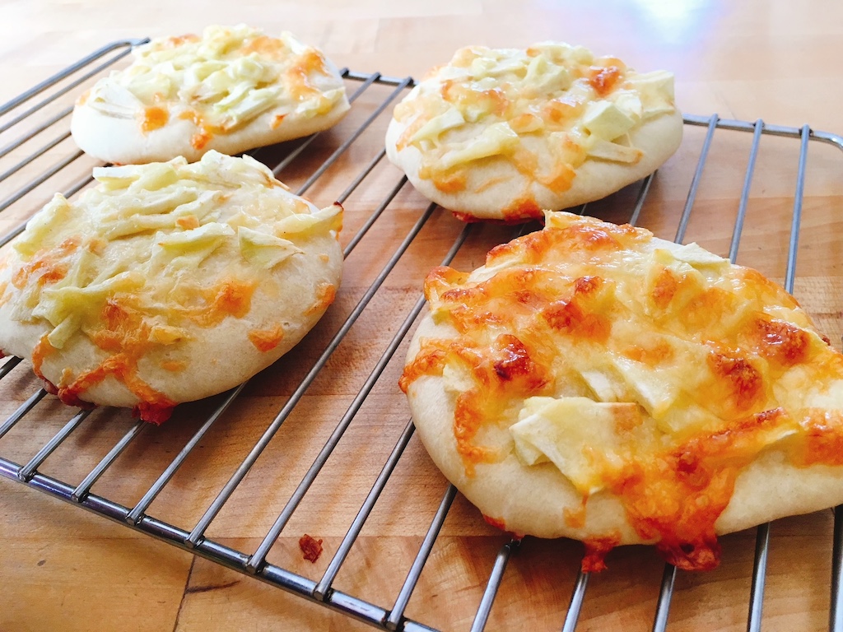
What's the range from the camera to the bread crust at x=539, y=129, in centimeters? 36.1 centimeters or so.
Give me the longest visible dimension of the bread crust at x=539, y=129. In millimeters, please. 110 millimeters.
